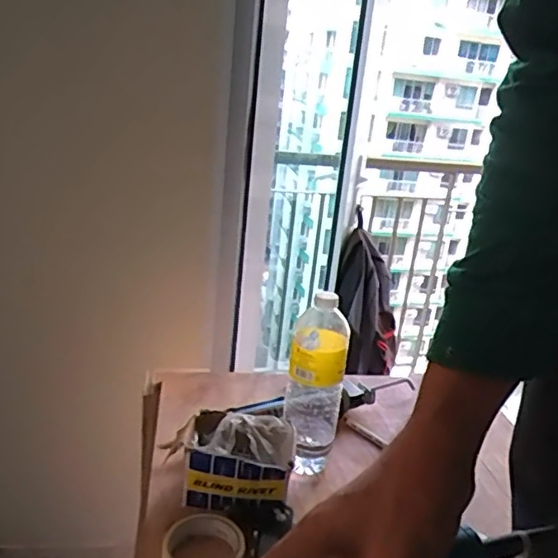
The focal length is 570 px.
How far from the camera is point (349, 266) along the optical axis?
67.05 inches

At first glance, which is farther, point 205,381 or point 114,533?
point 114,533

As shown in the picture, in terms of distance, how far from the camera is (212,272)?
4.159ft

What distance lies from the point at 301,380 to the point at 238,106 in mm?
611

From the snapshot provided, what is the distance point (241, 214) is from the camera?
1263 millimetres

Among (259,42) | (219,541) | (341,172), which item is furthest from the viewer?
(341,172)

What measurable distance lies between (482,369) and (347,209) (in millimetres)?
1389

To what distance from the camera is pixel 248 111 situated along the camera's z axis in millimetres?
1162

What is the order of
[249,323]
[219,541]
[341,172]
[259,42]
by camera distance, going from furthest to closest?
[341,172]
[249,323]
[259,42]
[219,541]

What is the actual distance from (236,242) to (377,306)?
2.064ft

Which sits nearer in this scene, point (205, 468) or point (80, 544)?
point (205, 468)

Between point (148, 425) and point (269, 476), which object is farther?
point (148, 425)

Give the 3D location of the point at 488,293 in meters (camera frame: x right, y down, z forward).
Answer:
(0.122, 0.008, 0.332)

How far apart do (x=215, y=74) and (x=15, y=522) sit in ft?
3.52

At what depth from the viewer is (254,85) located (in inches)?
45.92

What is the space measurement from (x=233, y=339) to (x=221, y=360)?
5.7 cm

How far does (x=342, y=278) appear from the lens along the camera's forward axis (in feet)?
5.58

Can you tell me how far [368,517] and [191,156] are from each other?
2.796 ft

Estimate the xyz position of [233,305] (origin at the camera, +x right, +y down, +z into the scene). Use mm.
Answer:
(-109, 62, 1353)

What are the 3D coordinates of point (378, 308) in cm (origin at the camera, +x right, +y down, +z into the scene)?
(30.7, 9.1, 176.0)

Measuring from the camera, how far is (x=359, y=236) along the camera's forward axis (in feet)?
5.58

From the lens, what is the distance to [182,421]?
35.33 inches

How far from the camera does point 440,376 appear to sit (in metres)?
0.34
